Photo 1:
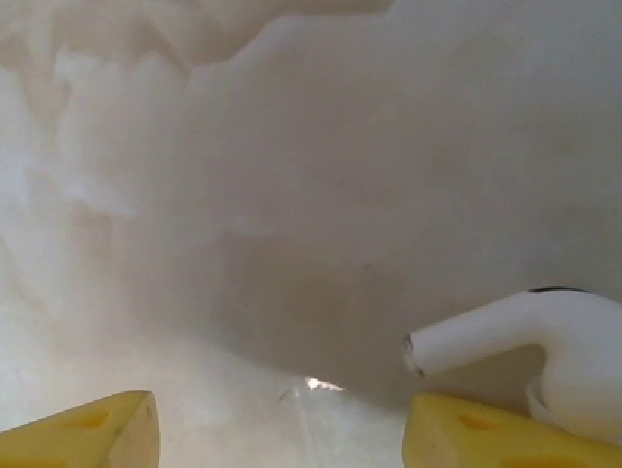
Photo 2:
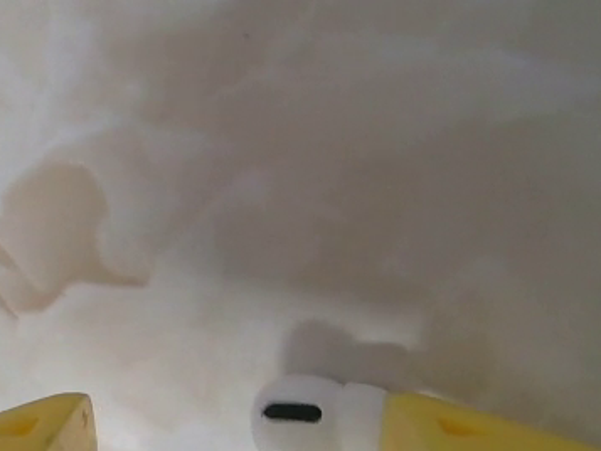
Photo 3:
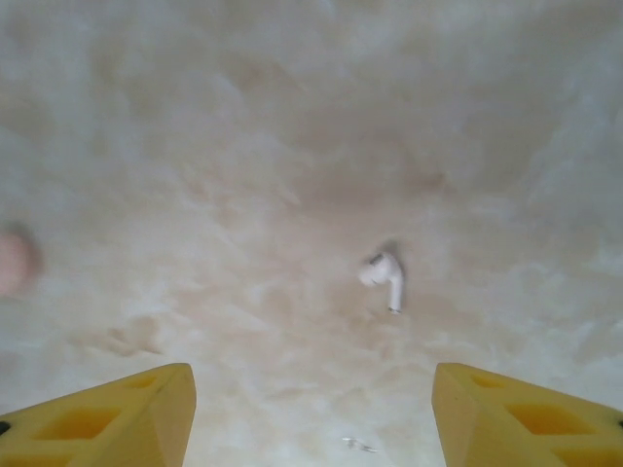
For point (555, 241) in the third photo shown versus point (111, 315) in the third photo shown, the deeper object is point (111, 315) in the third photo shown.
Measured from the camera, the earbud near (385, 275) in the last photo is 20.6 cm away.
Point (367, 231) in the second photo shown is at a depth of 10.2 cm.
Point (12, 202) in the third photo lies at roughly 31.3 cm from the camera.
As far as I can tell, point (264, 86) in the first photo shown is 9.0 cm from the camera.
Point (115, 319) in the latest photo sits 26.8 cm from the camera.
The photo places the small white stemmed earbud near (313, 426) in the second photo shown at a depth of 10.9 cm.
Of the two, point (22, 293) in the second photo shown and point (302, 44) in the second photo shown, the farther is point (22, 293) in the second photo shown.
